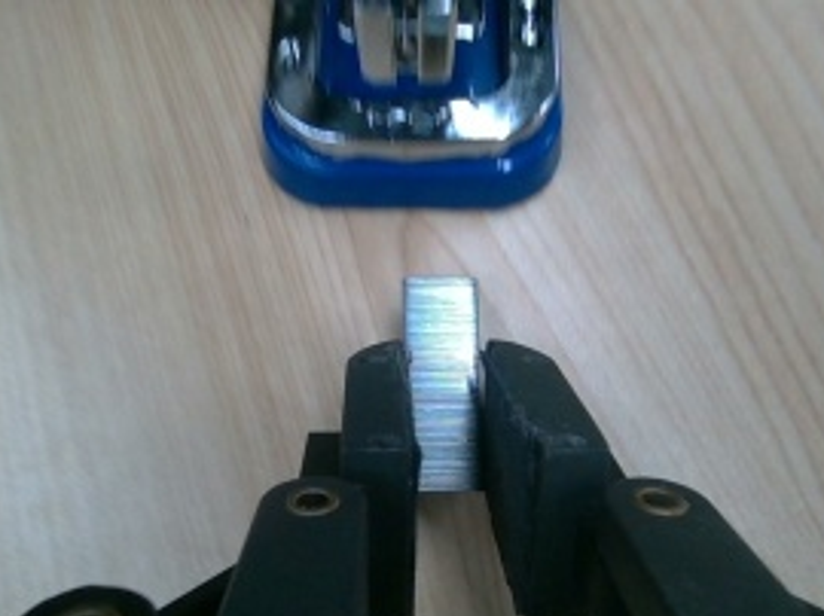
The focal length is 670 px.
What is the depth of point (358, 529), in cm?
6.5
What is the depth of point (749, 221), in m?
0.126
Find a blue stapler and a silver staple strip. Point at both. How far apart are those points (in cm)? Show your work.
Blue stapler: at (413, 83), depth: about 11.7 cm
Silver staple strip: at (440, 297), depth: about 10.0 cm
Gap across the image: about 4.0 cm
Depth gap = 11.7 - 10.0 = 1.7 cm
Distance = sqrt(gap across the image^2 + depth gap^2) = sqrt(4.0^2 + 1.7^2) = 4.3 cm
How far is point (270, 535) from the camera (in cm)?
6.4
